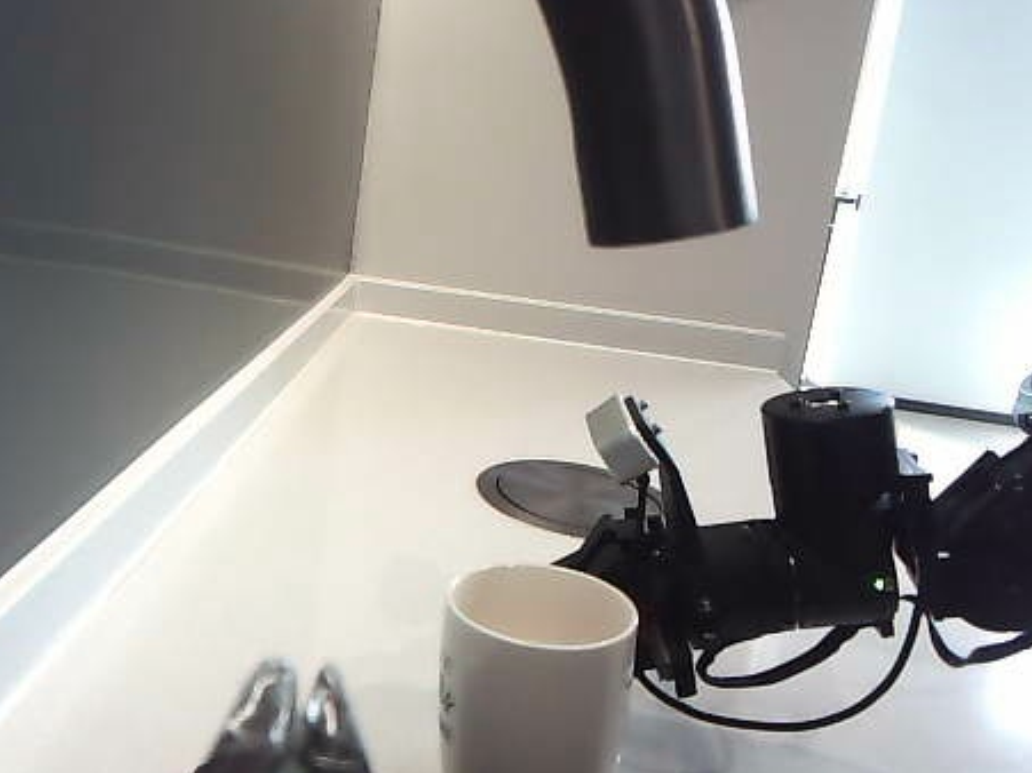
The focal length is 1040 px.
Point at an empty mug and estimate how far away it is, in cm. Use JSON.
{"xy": [538, 698], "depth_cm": 44.1}
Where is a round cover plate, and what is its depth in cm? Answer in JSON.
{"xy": [548, 492], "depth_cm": 84.9}
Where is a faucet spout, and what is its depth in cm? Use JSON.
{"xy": [623, 17], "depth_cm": 13.8}
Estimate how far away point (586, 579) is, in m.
0.502
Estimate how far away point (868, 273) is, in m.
3.566
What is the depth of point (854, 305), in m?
3.595
